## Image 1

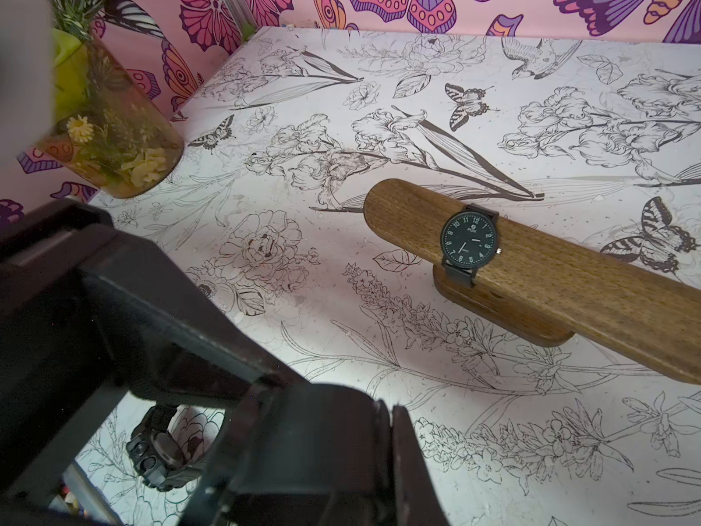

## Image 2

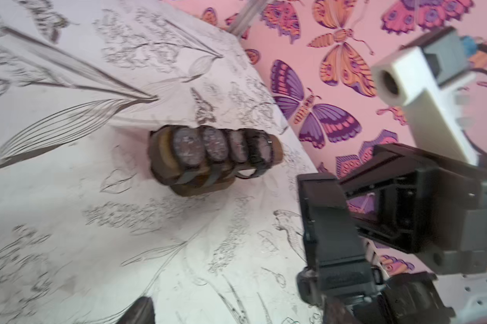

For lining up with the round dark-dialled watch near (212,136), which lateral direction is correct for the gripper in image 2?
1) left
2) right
1
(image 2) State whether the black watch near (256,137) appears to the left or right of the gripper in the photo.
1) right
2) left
1
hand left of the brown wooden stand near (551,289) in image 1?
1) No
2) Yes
2
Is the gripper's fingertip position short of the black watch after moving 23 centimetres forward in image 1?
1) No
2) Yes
1
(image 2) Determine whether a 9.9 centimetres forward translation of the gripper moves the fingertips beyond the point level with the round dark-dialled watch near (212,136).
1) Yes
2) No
2
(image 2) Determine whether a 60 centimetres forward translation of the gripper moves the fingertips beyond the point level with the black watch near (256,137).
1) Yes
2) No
1
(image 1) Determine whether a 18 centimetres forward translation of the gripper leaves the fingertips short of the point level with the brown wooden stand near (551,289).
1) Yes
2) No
2
